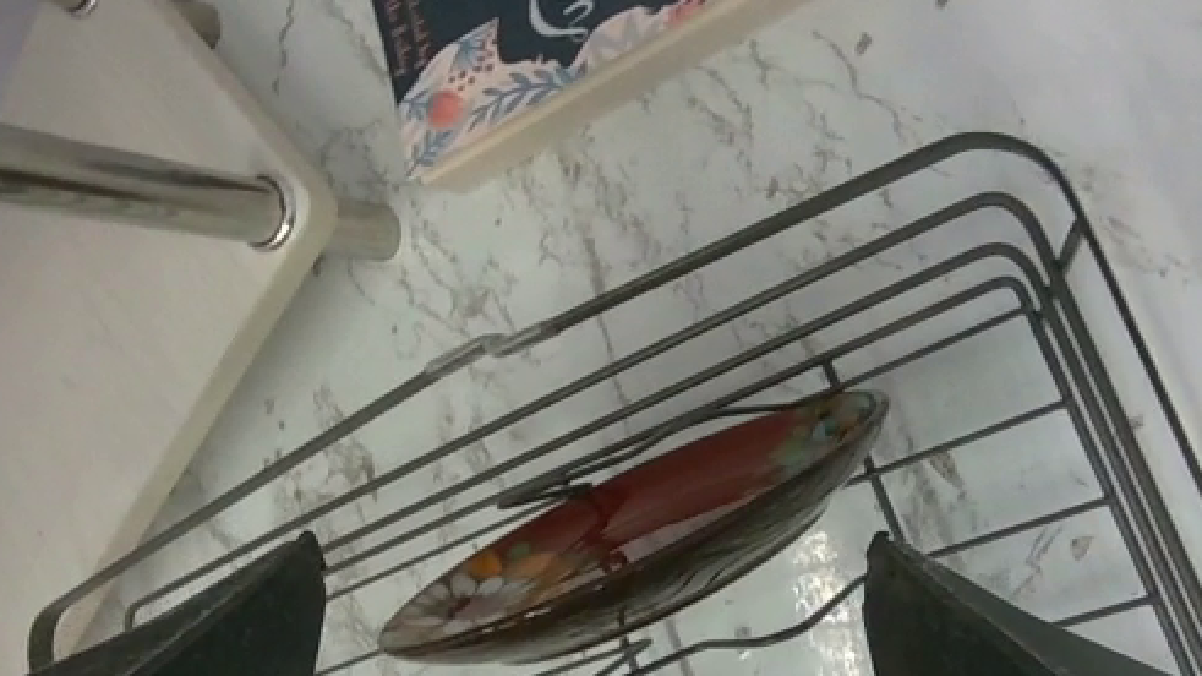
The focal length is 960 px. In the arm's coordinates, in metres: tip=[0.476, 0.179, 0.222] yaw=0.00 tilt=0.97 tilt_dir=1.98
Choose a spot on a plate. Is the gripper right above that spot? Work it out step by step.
Plate: at (716, 537)
Spot straight below the gripper: (771, 516)
Gap right in the picture ≈ -0.010 m
Gap up in the picture ≈ -0.004 m
Picture right, in the arm's axes = (cos(yaw), sin(yaw)) = (cos(0.00), sin(0.00)) = (1.000, 0.000)
Picture up, in the arm's axes = (-sin(yaw), cos(yaw)) = (0.000, 1.000)
Move = gap right × picture right + gap up × picture up = -0.010 × (1.000, 0.000) + (-0.004) × (0.000, 1.000) = (-0.010, -0.004) m
New position = tip + move = (0.476, 0.179) + (-0.010, -0.004) = (0.466, 0.175) m
Length of the move = √((-0.010)² + (-0.004)²) = 0.011 m
Lined up (within 0.02 m)? 0.011 < 0.02, so yes
